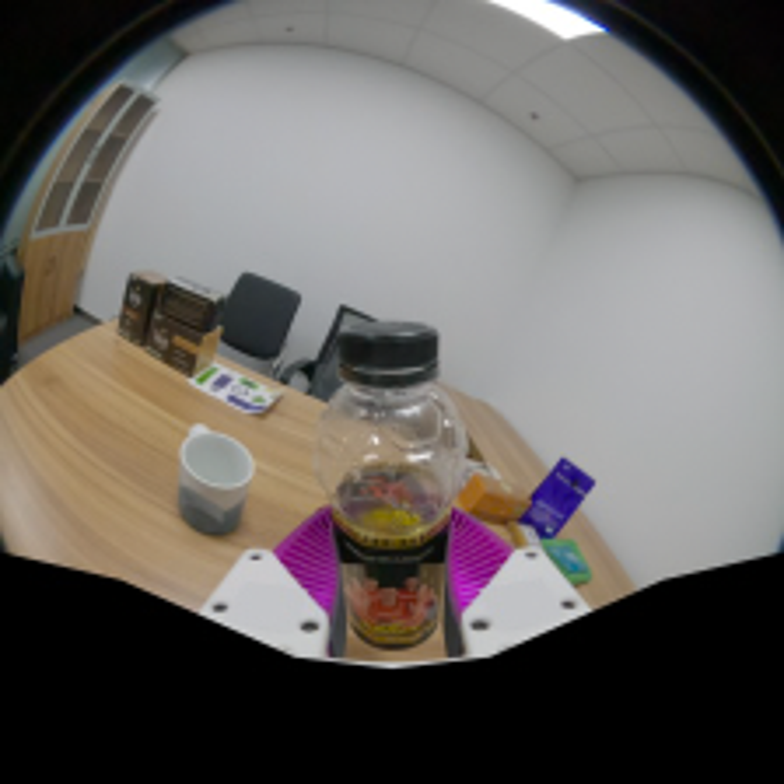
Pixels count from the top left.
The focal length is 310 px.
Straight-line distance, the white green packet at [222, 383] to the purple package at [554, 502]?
816 millimetres

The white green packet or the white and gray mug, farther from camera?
the white green packet

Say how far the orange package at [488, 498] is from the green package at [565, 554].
257 millimetres

